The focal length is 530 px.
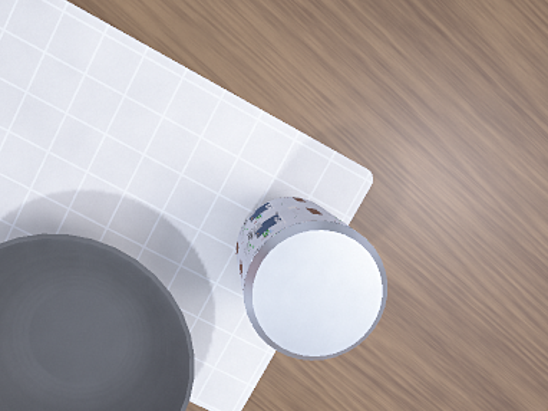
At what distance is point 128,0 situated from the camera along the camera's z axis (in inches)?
13.41

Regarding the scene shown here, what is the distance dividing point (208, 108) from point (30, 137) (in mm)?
120

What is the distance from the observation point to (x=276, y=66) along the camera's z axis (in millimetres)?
357

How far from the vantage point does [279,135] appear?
1.188 feet

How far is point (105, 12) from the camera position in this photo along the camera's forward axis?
34.0 cm

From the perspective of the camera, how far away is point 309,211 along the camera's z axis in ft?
0.962

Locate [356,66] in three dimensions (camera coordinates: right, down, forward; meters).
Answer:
(0.055, -0.093, 0.362)

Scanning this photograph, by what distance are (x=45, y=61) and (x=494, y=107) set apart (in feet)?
0.996

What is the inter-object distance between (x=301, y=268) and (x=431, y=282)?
164mm

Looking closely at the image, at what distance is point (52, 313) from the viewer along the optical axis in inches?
14.05

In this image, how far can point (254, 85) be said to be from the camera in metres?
0.357

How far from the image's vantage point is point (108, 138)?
350 mm

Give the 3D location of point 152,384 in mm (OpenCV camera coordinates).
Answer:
(-85, 125, 357)

